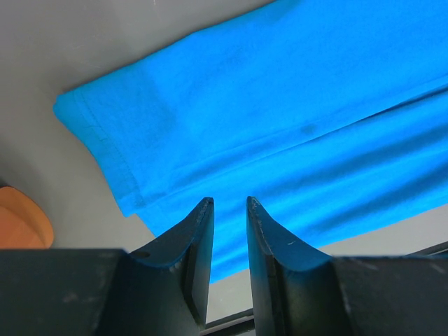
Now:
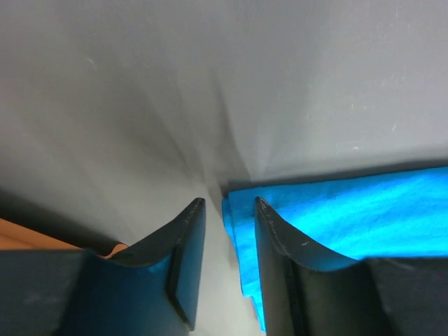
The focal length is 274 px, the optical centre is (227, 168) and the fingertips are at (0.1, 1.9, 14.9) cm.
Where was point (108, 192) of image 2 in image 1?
out of view
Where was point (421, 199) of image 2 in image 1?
[208, 59]
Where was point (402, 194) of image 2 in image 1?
[191, 60]
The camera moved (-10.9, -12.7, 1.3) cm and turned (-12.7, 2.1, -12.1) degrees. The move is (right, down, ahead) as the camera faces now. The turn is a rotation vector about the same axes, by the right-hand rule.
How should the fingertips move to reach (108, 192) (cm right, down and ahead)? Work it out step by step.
Same point in image 1: out of view, so can't triangulate
Depth ~ 16.4 cm
Right of the camera = (x - centre x) * depth / focal length = (108 - 227) * 16.4 / 274 = -7.1 cm
Down from the camera = (y - centre y) * depth / focal length = (192 - 168) * 16.4 / 274 = 1.4 cm
Offset = (right, down, depth) - fingertips = (-7.1, 1.4, 16.4) - (0.1, 1.9, 14.9) = (-7.2, -0.5, 1.5) cm
Would closing now pinch that exact spot? no
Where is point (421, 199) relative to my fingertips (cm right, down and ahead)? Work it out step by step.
Same point in image 1: (208, 59)
Lens distortion: small
Without the rotation = (208, 59) rotated by (12.7, -2.1, 12.1) degrees = (228, -22)
Shift in y = -22 - 199 = -221 px
Pixels from centre = -22 - 168 = -190 px
Depth = (focal length * move down - pixels from centre * move ahead) / shift = (274 * (-12.7) - (-190) * 1.3) / (-221) = (-3479.8 - (-247)) / (-221) = -3232.8 / (-221) = 14.6 cm
Right of the camera = (x - centre x) * depth / focal length = (421 - 227) * 14.6 / 274 = 10.3 cm
Down from the camera = (y - centre y) * depth / focal length = (199 - 168) * 14.6 / 274 = 1.7 cm
Offset = (right, down, depth) - fingertips = (10.3, 1.7, 14.6) - (0.1, 1.9, 14.9) = (10.2, -0.2, -0.3) cm
Would closing now pinch that exact spot? no
